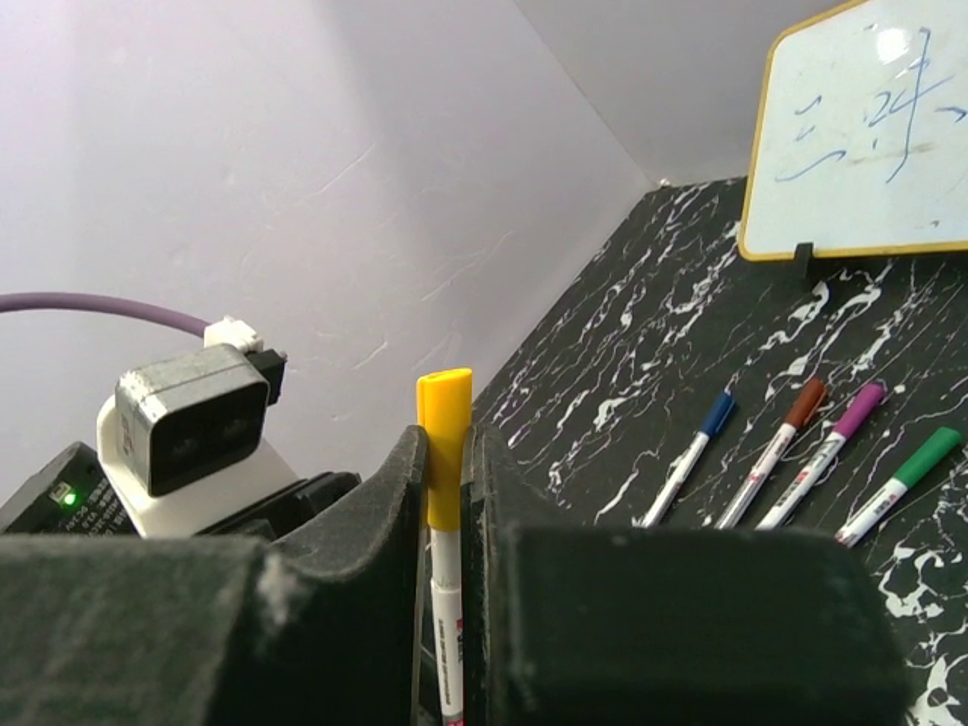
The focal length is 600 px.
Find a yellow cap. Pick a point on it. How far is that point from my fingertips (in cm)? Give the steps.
Where the fingertips would meet: pixel (452, 435), depth ~ 14.9 cm
Yellow cap: pixel (442, 392), depth ~ 14.3 cm
Ahead = object depth - fingertip depth = 14.3 - 14.9 = -0.6 cm
Right of the fingertips ~ -0.2 cm
Down from the fingertips ~ -1.1 cm
Distance = sqrt(ahead**2 + right**2 + down**2) = sqrt((-0.6)**2 + (-0.2)**2 + (-1.1)**2) = 1.3 cm
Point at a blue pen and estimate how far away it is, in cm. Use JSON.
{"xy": [723, 404], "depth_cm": 47.5}
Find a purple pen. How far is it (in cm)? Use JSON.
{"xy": [865, 401], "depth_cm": 38.7}
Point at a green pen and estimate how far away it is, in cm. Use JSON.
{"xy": [946, 439], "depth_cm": 33.6}
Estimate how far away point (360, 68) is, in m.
0.73
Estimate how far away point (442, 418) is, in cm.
14.4
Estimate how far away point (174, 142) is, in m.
0.67
